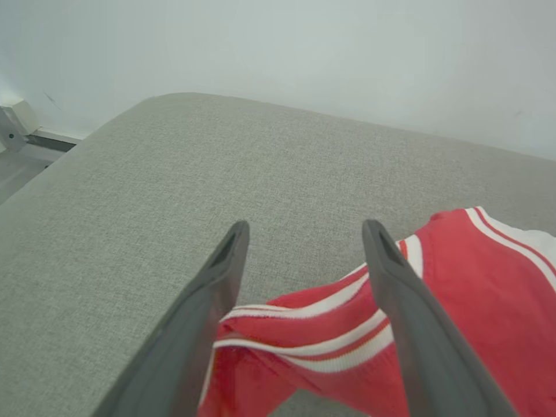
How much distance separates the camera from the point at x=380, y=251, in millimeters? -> 89 mm
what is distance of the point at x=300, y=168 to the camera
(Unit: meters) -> 0.292 m
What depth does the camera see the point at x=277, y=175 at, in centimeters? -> 28.4 cm
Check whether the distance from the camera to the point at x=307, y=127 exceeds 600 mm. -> no
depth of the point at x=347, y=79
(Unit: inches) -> 19.7 in
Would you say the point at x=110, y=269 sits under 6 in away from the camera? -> no
